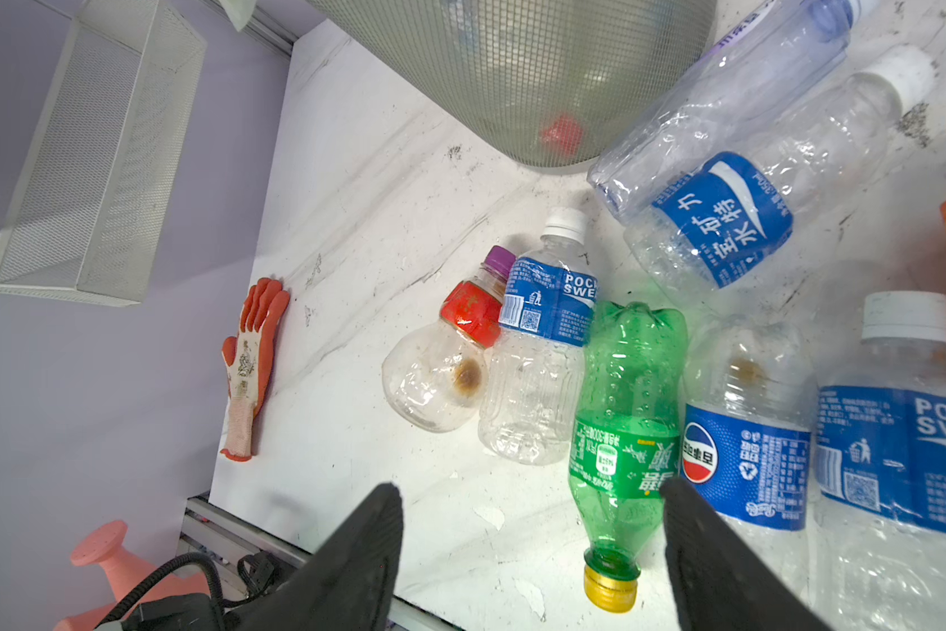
**Supposing the image were spun a quarter turn four times, would the small red-labelled bottle located at column 466, row 317 lie to the left or right of the green bottle located at column 627, row 423?**
left

**Which way would a fan aimed from the green bottle located at column 627, row 423 at the small red-labelled bottle located at column 466, row 317 push the air, right or left as seen by the camera?**
left

**A horizontal line sweeps up the photo from the bottom edge. Which of the small red-labelled bottle located at column 466, row 317 or the green bottle located at column 627, row 423 does it touch first?**
the green bottle

